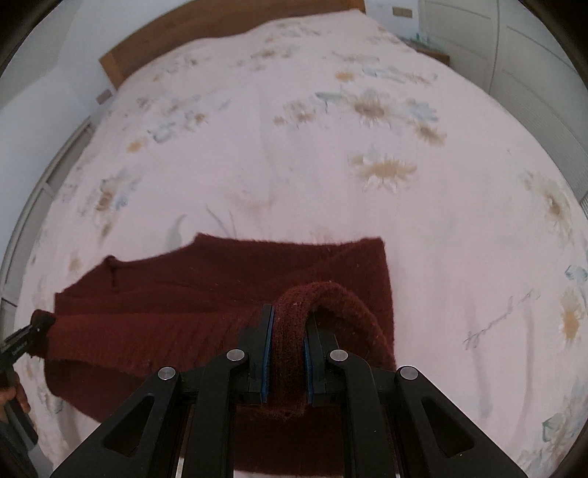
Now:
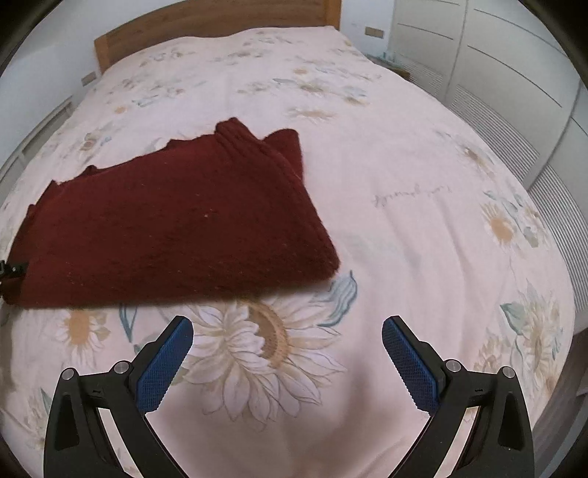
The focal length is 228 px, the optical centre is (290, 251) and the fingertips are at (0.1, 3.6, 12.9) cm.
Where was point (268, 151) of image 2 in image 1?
[354, 318]
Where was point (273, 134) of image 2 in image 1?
[350, 252]
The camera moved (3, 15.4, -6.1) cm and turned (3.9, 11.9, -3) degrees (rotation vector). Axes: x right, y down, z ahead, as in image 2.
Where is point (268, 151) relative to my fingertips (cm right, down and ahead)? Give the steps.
Match in image 1: (354, 318)
Lens distortion: small
Without the rotation = (354, 318) rotated by (-3.9, -11.9, 3) degrees = (302, 335)
Shift in y = 335 - 151 = 184 px
Pixels from centre = 335 - 251 = 84 px
Depth = (focal length * move down - pixels from centre * move ahead) / shift = (228 * 15.4 - 84 * (-6.1)) / 184 = (3511.2 - (-512.4)) / 184 = 4023.6 / 184 = 21.9 cm
Right of the camera: about -2.3 cm
Down from the camera: about -10.3 cm
From the fingertips = (right, down, depth) - fingertips = (-2.3, -10.3, 21.9) - (0.1, 3.6, 12.9) = (-2.4, -13.9, 9.0) cm
If I closed now, would that point be between the fingertips? no
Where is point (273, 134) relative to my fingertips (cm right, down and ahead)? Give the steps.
Match in image 1: (350, 252)
Lens distortion: too large to triangulate
Depth by eye: about 24.7 cm
Right of the camera: about -2.0 cm
Down from the camera: about -14.1 cm
From the fingertips = (right, down, depth) - fingertips = (-2.0, -14.1, 24.7) - (0.1, 3.6, 12.9) = (-2.1, -17.7, 11.8) cm
If I closed now, would that point be between the fingertips? no
